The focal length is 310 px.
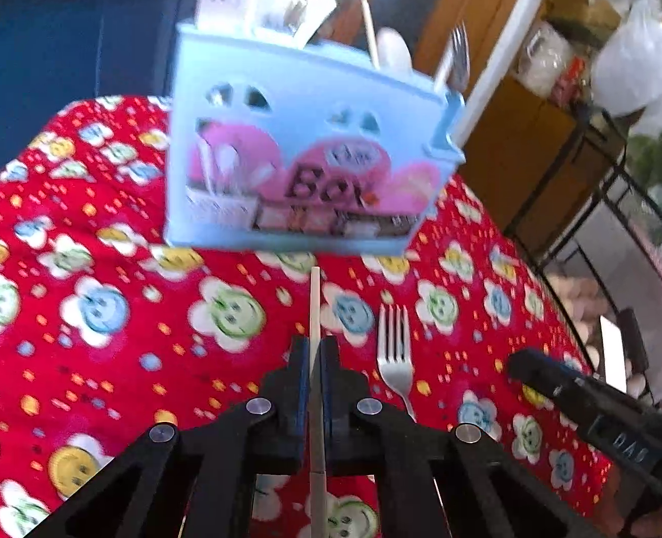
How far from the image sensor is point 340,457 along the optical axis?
6.6 cm

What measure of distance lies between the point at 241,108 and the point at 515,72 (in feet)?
4.243

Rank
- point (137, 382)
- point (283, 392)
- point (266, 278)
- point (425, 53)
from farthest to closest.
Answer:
point (425, 53), point (266, 278), point (137, 382), point (283, 392)

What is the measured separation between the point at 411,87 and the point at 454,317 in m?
0.161

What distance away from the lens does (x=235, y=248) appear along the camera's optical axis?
0.644 ft

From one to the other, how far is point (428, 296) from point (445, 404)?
0.080 metres

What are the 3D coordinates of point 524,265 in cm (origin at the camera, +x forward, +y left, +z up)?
(31.8, -22.6, 0.3)

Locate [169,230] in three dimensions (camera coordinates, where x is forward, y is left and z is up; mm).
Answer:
(185, 105, 25)

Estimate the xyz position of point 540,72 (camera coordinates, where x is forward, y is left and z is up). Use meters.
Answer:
(0.797, -0.787, 0.716)

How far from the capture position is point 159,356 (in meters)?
0.135

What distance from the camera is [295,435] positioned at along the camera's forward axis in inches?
2.77

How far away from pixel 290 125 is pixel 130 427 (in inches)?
6.41

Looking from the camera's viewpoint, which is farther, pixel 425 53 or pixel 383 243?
pixel 425 53

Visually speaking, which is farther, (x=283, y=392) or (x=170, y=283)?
(x=170, y=283)

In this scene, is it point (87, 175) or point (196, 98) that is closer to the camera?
point (196, 98)

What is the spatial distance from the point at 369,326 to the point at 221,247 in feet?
0.349

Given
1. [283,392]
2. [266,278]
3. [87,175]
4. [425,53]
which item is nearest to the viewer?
[283,392]

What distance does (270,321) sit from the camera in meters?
0.167

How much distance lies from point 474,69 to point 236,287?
144.2cm

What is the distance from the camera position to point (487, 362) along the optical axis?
20.5cm

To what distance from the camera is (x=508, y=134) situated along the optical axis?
928 mm

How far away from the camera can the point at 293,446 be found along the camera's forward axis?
0.067 meters

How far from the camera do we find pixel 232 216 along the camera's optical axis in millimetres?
178
